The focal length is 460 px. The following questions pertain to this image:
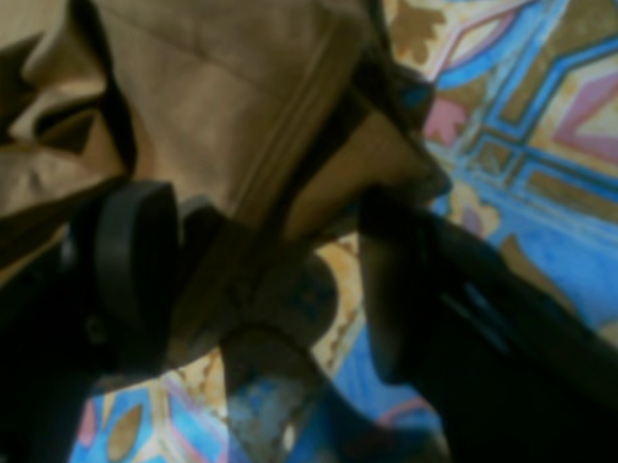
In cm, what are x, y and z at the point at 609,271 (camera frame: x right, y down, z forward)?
(6.3, 0.9, 10.4)

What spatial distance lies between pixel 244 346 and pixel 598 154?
0.096m

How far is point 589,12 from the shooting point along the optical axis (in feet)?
0.381

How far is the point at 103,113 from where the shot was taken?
0.135 m

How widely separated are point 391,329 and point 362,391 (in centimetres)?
3.0

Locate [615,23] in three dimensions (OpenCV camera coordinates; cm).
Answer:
(6.9, -4.8, 11.4)

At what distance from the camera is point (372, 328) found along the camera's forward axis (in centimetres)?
10.3

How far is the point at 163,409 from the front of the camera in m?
0.129

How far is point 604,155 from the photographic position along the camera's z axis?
10.9cm

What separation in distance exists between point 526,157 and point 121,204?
0.091 m

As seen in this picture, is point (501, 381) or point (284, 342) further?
point (284, 342)

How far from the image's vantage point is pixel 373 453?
0.110 m

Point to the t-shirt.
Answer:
(224, 88)

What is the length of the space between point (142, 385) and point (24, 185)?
2.76 inches

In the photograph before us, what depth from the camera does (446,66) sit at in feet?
0.409

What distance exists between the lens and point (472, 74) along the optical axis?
0.122 m

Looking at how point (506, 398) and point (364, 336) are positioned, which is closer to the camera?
point (506, 398)
